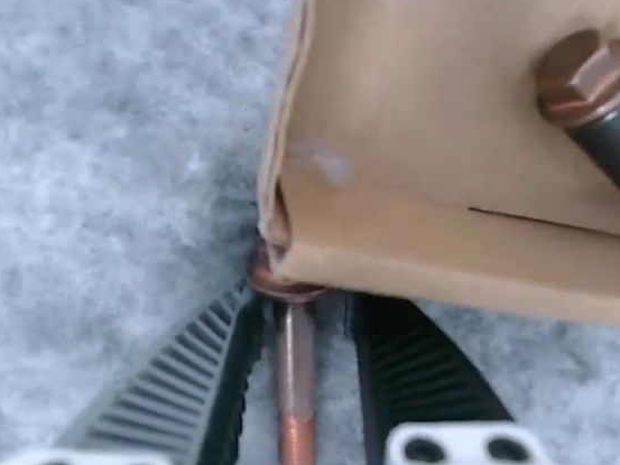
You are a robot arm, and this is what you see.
Please determine whether point (207, 360) is closer to the camera than the bare copper bolt @ (295, 391). Write 1 for yes and 0 for no. -> 1
I want to know how far the bare copper bolt @ (295, 391) is from point (406, 232). Answer in centimeters. -> Straight line: 5.3 cm.
Distance of point (255, 94) from the lens in centimeters? -> It's 11.0 cm away.
How much is the distance from point (459, 74) to point (92, 104) in centimeters? -> About 7.9 cm apart.
Estimate the camera's range to point (44, 91). Answer in centimeters. -> Maybe 10.7 cm.
distance from camera to point (459, 74) in centimeters? -> That's 11.1 cm.
Does point (172, 47) lie beyond 26 cm of the camera? Write 1 for yes and 0 for no. -> 0
Estimate the distance between the camera and point (406, 232). Answer in centimeters. -> 9.2 cm.
